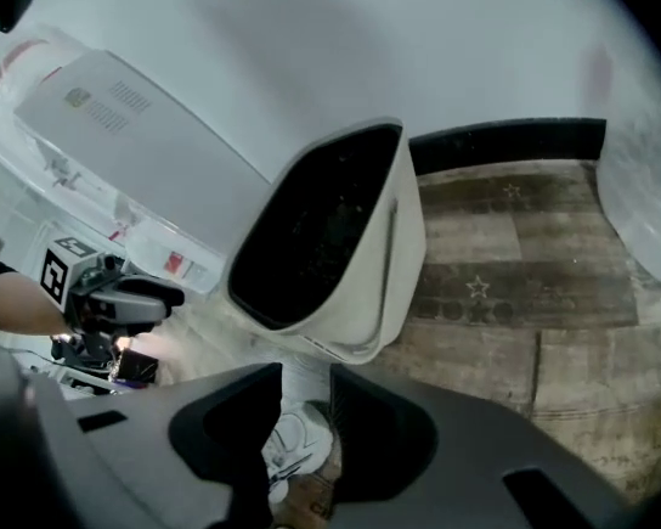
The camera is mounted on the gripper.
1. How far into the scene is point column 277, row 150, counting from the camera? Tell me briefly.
Point column 277, row 150 is at a depth of 437 mm.
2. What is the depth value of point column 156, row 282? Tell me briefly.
Point column 156, row 282 lies at roughly 190 mm from the camera.
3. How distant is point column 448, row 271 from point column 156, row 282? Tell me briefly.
Between point column 156, row 282 and point column 448, row 271, the distance is 448 mm.
